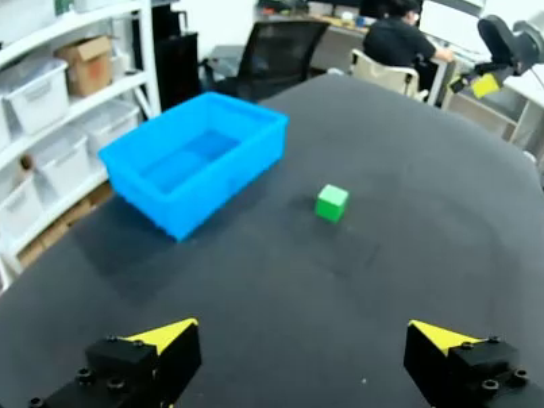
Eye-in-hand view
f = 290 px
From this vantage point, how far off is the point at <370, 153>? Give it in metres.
0.483
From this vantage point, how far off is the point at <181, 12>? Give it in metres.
1.451
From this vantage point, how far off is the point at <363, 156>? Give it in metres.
0.473
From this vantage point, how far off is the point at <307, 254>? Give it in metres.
0.315
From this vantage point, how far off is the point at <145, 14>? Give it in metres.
1.070
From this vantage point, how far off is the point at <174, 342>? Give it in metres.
0.096
